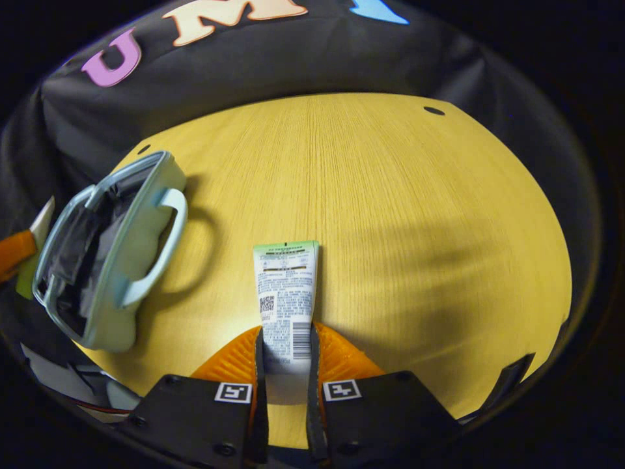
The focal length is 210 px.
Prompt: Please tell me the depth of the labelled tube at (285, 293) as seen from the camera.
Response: 138 millimeters

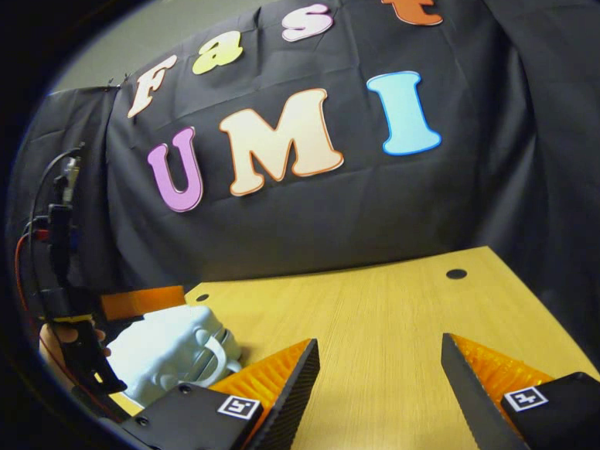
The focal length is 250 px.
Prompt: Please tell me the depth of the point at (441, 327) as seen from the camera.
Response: 359 millimeters

